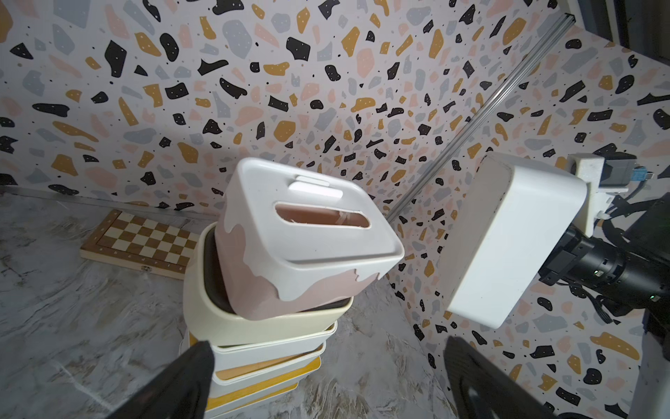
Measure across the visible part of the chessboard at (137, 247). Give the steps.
Real size ≈ 12.4 cm
Edges: (133, 268), (145, 218)
Size in pixels = √((145 - 133)² + (268 - 218)²) = 51 px
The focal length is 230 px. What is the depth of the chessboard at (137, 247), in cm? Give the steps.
Depth = focal length × real size / size in pixels = 230 × 12.4 / 51 = 55.9 cm
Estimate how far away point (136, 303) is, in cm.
49.7
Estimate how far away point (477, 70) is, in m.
0.718
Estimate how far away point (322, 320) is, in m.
0.290
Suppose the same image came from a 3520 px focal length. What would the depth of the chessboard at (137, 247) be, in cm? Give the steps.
Depth = focal length × real size / size in pixels = 3520 × 12.4 / 51 = 855.8 cm
